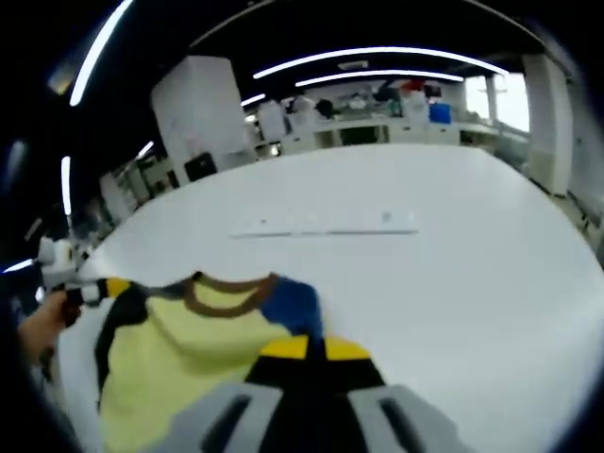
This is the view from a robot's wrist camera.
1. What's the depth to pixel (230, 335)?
5.7 in
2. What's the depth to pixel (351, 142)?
107.9 in
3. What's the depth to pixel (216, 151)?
89.8 in
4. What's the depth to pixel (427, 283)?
6.6 in
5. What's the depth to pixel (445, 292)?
6.0 in
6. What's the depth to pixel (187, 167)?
82.7 in
